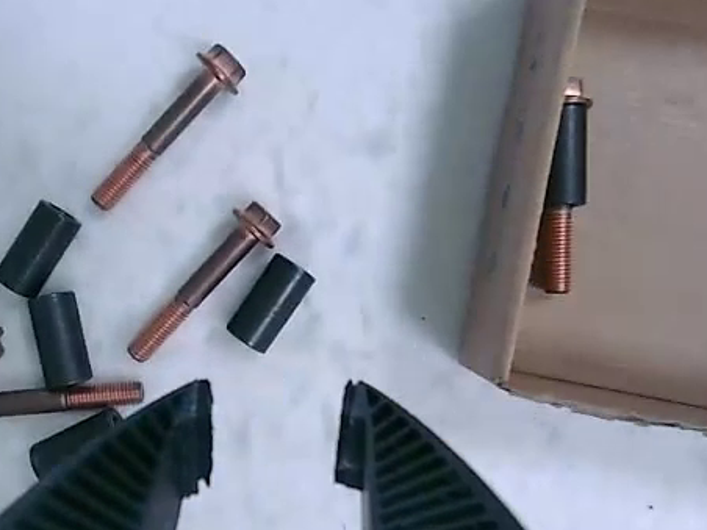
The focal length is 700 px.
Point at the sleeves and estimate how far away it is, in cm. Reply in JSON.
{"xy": [38, 247], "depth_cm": 26.2}
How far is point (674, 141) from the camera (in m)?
0.253
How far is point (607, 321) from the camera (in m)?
0.255
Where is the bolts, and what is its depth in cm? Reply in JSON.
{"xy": [183, 111], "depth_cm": 25.9}
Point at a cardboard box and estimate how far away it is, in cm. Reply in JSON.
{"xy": [531, 179], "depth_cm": 21.7}
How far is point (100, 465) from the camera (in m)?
0.108
